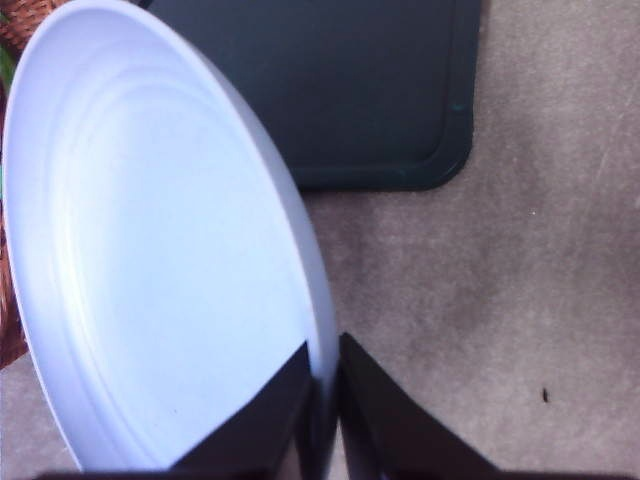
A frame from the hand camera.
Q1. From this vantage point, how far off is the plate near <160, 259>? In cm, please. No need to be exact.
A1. The camera is 18 cm from the plate near <160, 259>.

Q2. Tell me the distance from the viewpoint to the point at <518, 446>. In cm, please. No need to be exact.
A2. Roughly 19 cm from the viewpoint.

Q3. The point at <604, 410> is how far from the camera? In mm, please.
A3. I'd estimate 176 mm.

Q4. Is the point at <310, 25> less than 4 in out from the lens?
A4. Nope.

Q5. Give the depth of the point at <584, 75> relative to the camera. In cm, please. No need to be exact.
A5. Maybe 20 cm.

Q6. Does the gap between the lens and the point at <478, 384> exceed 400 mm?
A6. Nope.

